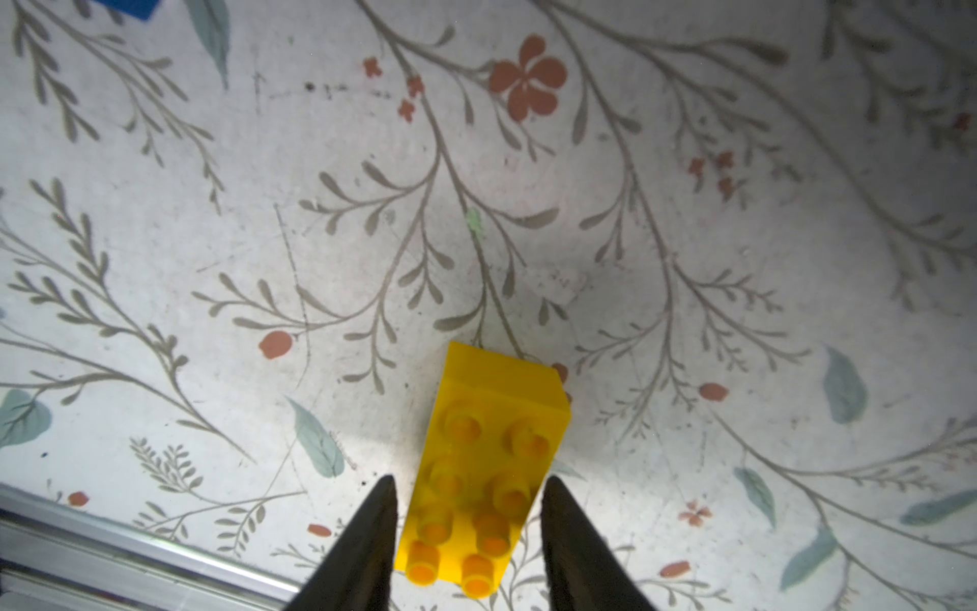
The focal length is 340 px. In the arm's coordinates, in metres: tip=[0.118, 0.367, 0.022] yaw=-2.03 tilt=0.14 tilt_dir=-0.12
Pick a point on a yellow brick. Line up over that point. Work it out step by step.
Yellow brick: pixel (500, 418)
Where the gripper would land: (476, 494)
Gap right in the image ≈ 0.005 m
Gap up in the image ≈ 0.027 m
Image right, in the arm's axes = (cos(yaw), sin(yaw)) = (cos(-2.03), sin(-2.03)) = (-0.443, -0.896)
Image up, in the arm's axes = (-sin(yaw), cos(yaw)) = (0.896, -0.443)
Move = gap right * image right + gap up * image up = 0.005 * (-0.443, -0.896) + 0.027 * (0.896, -0.443) = (0.022, -0.016) m
Goal = tip + move = (0.118, 0.367) + (0.022, -0.016) = (0.140, 0.351) m
Length of the move = sqrt(0.022^2 + (-0.016)^2) = 0.027 m
Lined up to begin with (within 0.02 m)? 0.027 >= 0.02, so no
